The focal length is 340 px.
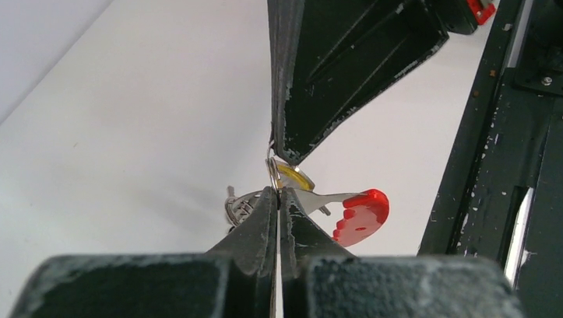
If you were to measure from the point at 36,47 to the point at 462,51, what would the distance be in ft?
2.38

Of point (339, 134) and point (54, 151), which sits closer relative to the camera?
point (339, 134)

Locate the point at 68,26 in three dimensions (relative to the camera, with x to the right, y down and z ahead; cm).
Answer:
(-41.3, -25.9, 64.2)

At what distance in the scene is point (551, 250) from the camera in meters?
0.34

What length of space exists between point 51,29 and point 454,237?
747 millimetres

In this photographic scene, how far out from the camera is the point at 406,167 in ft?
1.38

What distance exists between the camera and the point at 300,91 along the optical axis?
13.2cm

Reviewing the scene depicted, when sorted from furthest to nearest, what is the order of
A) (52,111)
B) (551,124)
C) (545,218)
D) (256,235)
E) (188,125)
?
1. (52,111)
2. (188,125)
3. (551,124)
4. (545,218)
5. (256,235)

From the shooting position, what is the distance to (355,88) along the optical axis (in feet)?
0.45

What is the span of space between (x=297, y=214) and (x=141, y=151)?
45.7cm

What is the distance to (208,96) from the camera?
1.741ft

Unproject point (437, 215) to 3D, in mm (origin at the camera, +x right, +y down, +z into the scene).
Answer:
(182, 66, 390)

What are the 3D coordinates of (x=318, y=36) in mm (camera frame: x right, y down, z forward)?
(14, -45, 123)

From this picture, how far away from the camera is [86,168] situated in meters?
0.51

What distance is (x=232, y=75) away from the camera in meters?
0.54

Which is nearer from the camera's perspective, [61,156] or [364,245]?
[364,245]

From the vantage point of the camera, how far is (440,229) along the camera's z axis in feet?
1.25

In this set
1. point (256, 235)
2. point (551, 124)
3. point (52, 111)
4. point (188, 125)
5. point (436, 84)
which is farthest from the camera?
point (52, 111)

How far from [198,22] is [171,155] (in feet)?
0.90

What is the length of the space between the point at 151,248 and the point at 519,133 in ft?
1.60

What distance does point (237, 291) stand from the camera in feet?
0.14

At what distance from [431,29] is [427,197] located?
31.7 cm
